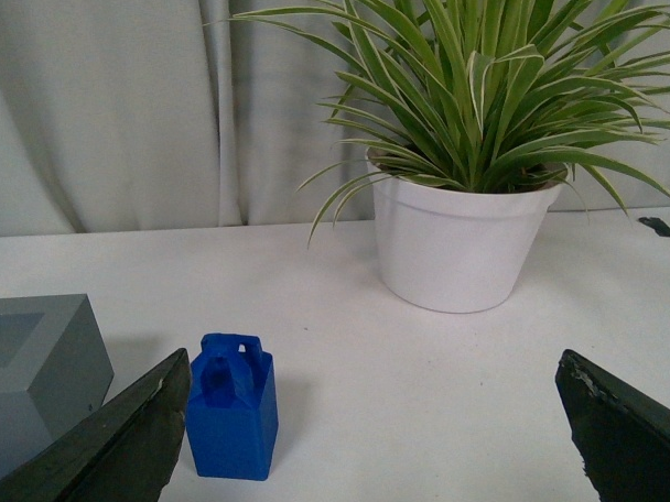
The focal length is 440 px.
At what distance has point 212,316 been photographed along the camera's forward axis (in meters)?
0.42

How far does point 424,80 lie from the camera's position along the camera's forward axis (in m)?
0.37

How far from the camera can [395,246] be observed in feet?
1.36

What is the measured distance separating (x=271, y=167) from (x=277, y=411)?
12.96 inches

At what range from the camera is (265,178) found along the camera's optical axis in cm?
55.4

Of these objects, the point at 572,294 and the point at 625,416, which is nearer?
the point at 625,416

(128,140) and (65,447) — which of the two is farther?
(128,140)

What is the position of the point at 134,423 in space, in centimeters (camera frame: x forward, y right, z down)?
(7.3, -3.4, 2.9)

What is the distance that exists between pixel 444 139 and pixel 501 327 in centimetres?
18.1

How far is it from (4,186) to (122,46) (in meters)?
0.23

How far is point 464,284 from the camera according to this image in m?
0.40

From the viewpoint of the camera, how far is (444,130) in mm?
388

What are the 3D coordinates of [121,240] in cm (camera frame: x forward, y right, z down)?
(55.2, -27.1, -1.3)

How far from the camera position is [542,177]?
379 millimetres

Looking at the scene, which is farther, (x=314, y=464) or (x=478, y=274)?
(x=478, y=274)

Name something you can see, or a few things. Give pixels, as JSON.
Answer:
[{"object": "striped green plant", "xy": [472, 112]}]

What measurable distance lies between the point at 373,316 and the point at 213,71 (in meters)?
0.31

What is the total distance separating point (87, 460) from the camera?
6.3cm
